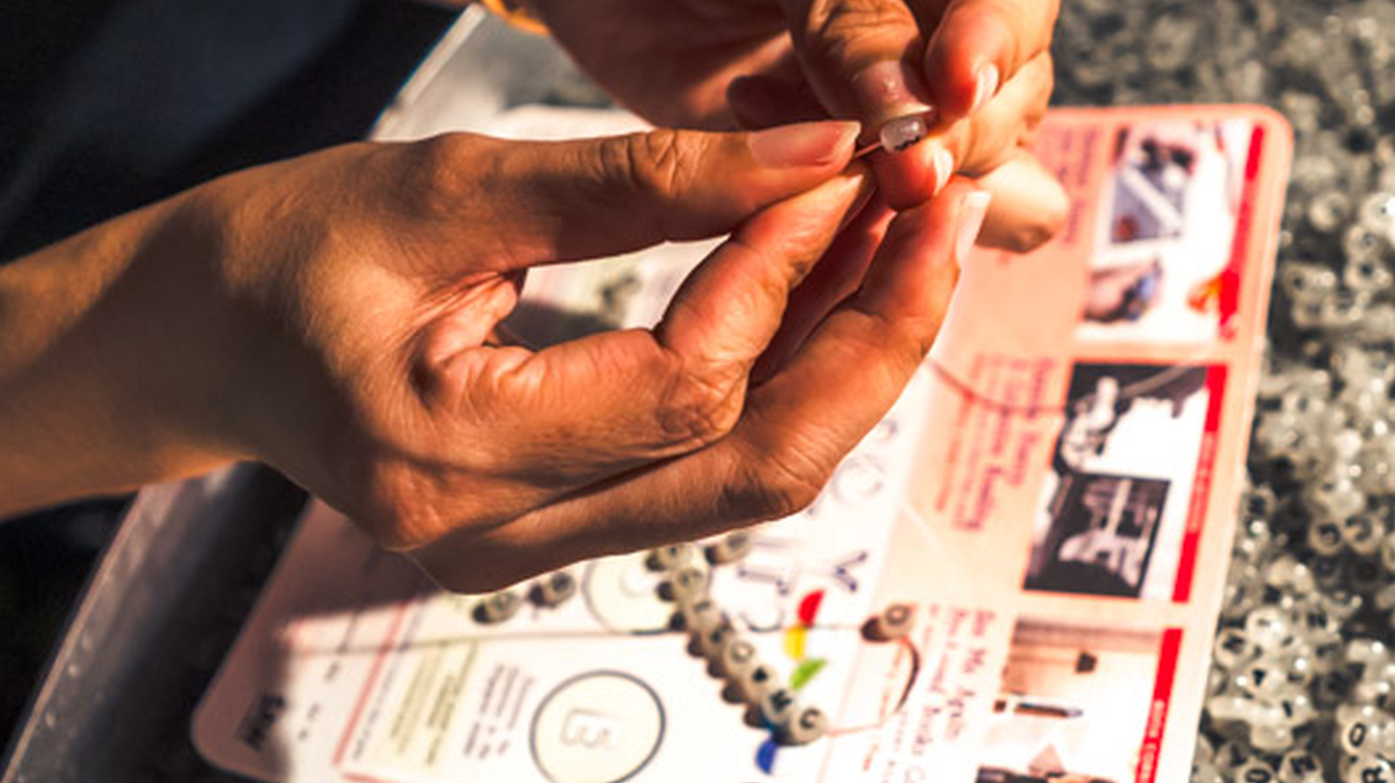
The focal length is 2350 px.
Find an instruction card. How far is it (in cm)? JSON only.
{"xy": [861, 599], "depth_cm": 41.1}
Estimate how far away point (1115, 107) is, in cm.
47.9
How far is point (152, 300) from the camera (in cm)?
37.3
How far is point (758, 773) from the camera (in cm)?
39.2
